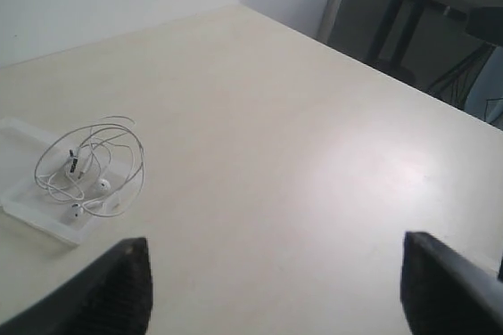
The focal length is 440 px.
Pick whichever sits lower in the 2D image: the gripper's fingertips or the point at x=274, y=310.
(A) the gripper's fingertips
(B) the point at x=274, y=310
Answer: B
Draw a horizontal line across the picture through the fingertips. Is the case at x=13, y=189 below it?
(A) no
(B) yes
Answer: A
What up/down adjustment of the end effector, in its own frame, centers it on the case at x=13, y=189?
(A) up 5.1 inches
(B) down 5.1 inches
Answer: B
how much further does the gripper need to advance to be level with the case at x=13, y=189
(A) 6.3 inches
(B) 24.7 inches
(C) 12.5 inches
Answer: C
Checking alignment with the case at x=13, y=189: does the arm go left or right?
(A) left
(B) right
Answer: A
